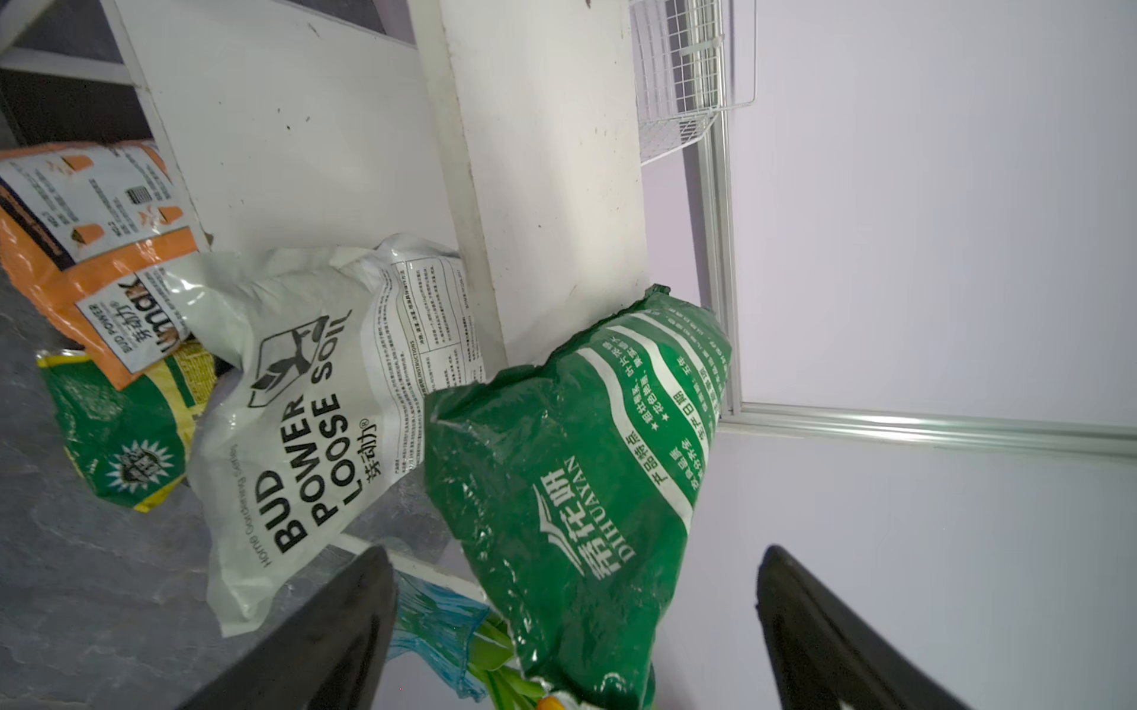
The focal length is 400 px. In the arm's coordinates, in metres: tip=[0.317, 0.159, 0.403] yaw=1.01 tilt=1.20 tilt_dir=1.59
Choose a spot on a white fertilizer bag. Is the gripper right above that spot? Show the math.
White fertilizer bag: at (345, 329)
Where the gripper would land: (198, 482)
Offset right in the picture ≈ 0.054 m
Offset up in the picture ≈ 0.067 m
Picture right, in the arm's axes = (cos(yaw), sin(yaw)) = (cos(1.01), sin(1.01)) = (0.532, 0.847)
Picture up, in the arm's axes = (-sin(yaw), cos(yaw)) = (-0.847, 0.532)
Move = offset right × picture right + offset up × picture up = 0.054 × (0.532, 0.847) + 0.067 × (-0.847, 0.532) = (-0.028, 0.081) m
Goal = tip + move = (0.317, 0.159) + (-0.028, 0.081) = (0.289, 0.240) m
Distance to move = √((-0.028)² + 0.081²) = 0.086 m
Lined up (within 0.02 m)? 0.086 ≥ 0.02, so no
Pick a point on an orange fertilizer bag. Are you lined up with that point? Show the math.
Orange fertilizer bag: at (116, 228)
Where the gripper would land: (198, 482)
Offset right in the picture ≈ 0.011 m (measured parallel to the ground, though from here the point appears left of the landing spot)
Offset up in the picture ≈ 0.129 m
Picture right, in the arm's axes = (cos(yaw), sin(yaw)) = (cos(1.01), sin(1.01)) = (0.532, 0.847)
Picture up, in the arm's axes = (-sin(yaw), cos(yaw)) = (-0.847, 0.532)
Move = offset right × picture right + offset up × picture up = 0.011 × (0.532, 0.847) + 0.129 × (-0.847, 0.532) = (-0.103, 0.078) m
Goal = tip + move = (0.317, 0.159) + (-0.103, 0.078) = (0.214, 0.237) m
Distance to move = √((-0.103)² + 0.078²) = 0.129 m
Lined up (within 0.02 m)? 0.129 ≥ 0.02, so no
